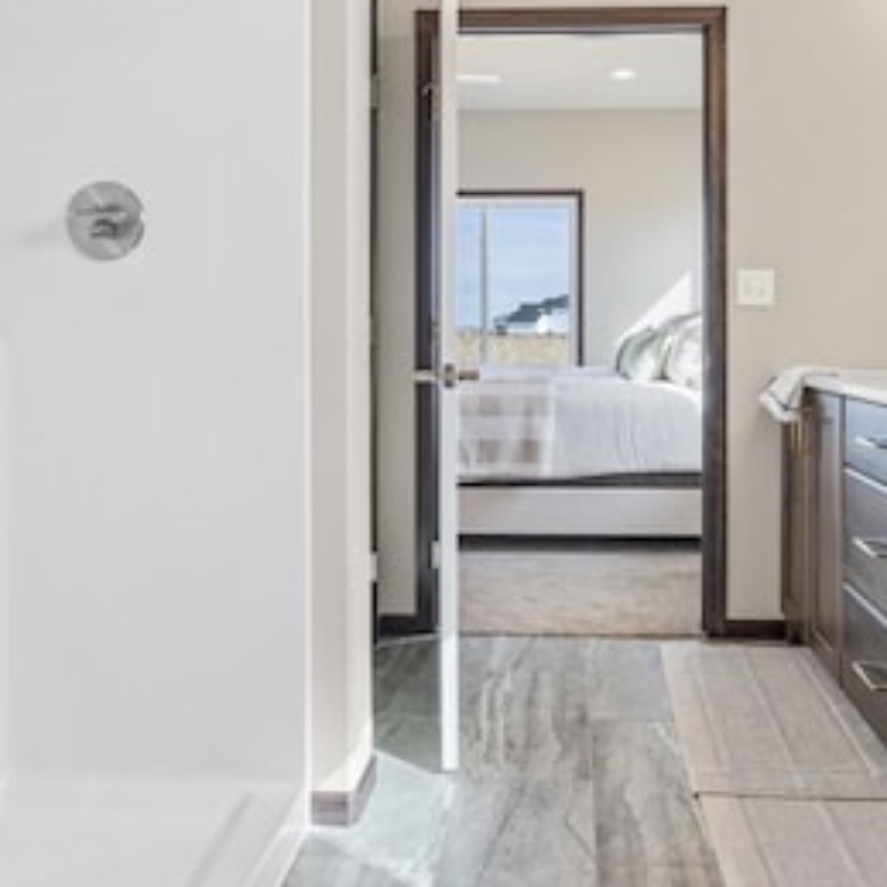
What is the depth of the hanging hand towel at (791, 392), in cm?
331.1
